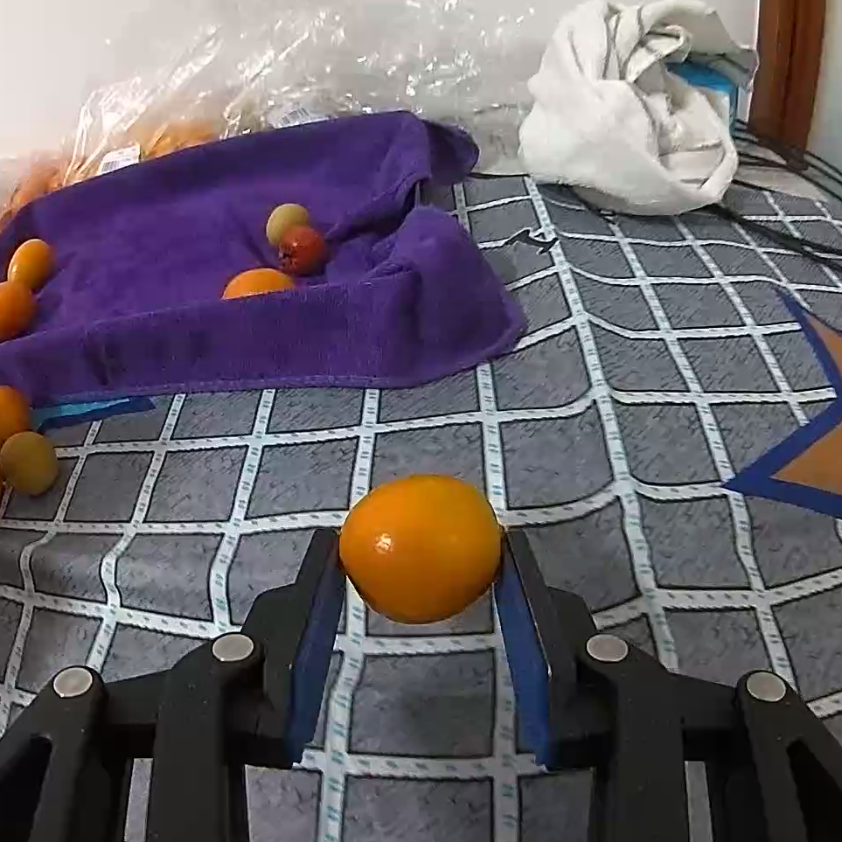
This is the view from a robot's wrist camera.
To reach the small red fruit at (303, 250), the white cloth at (643, 140) would have to move horizontally in the image, toward the left.
Measured against the small smooth orange fruit at (420, 542), the yellow-green fruit at (26, 455) falls to the left in the image.
Camera depth of the white cloth at (643, 140) relative to the small smooth orange fruit at (420, 542): farther.
With the small red fruit at (303, 250) as reference, camera depth of the small smooth orange fruit at (420, 542): closer.
Sliding the white cloth at (643, 140) over to the yellow-green fruit at (26, 455) would move it in the image in this vertical direction: down.
In this shot, the vertical image direction of the yellow-green fruit at (26, 455) with respect to the small red fruit at (303, 250) is down.
